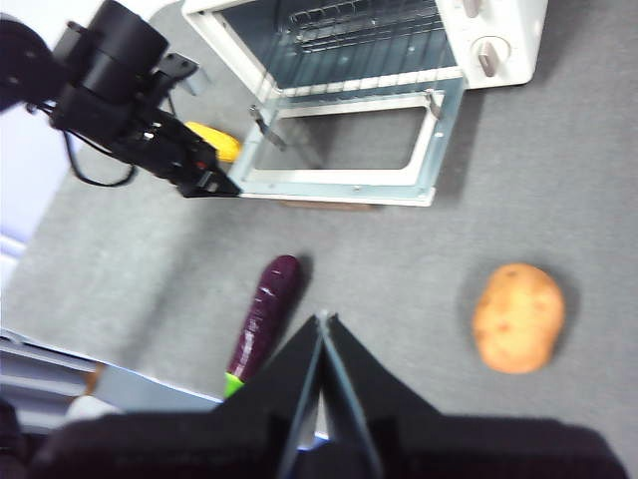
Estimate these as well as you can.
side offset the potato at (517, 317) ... right 149 millimeters
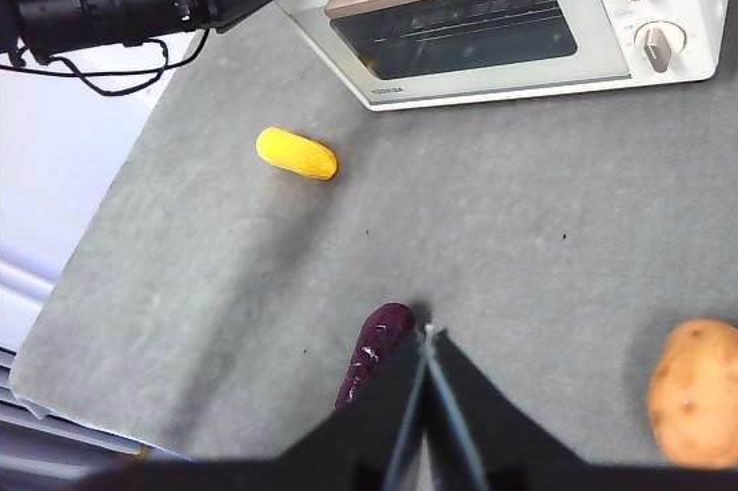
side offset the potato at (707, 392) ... right 160 millimeters
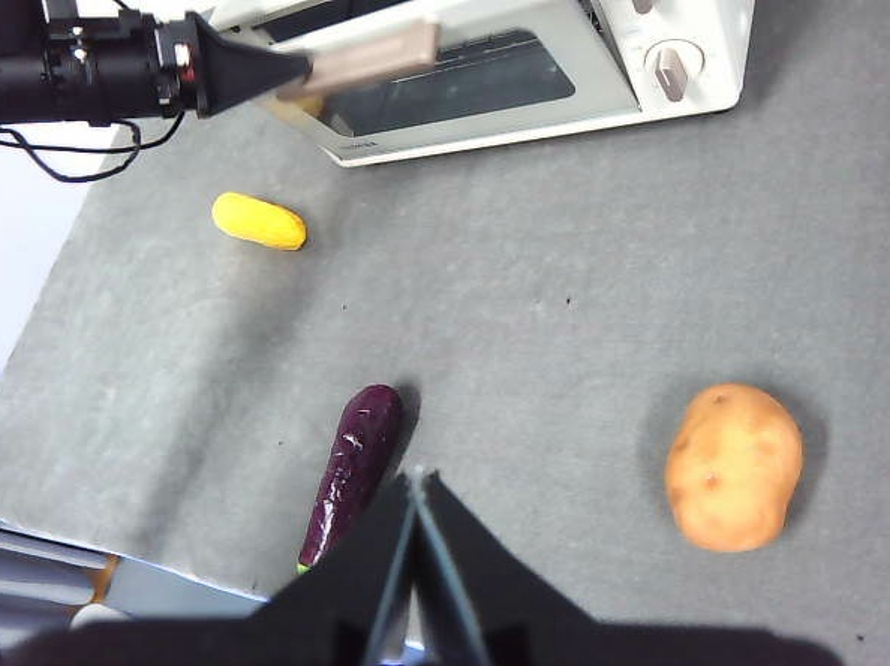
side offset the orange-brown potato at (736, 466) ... right 161 millimeters
